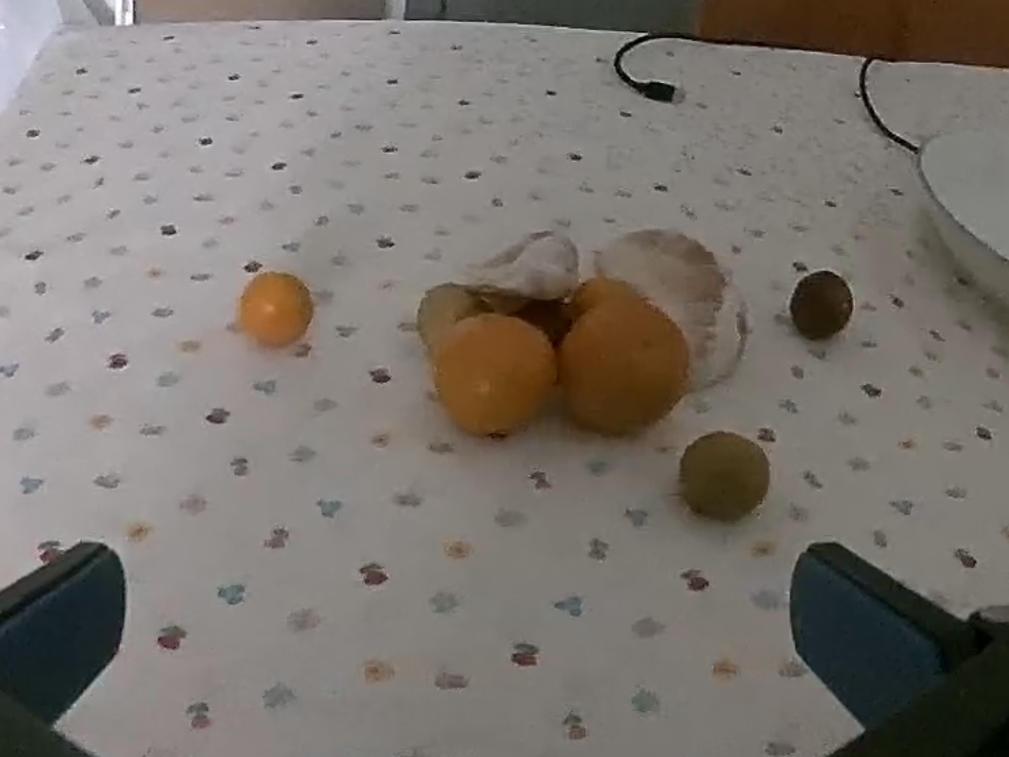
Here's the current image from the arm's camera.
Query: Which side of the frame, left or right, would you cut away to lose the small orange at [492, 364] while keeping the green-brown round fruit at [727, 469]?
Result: left
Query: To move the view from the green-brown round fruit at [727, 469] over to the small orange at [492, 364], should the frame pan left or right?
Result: left
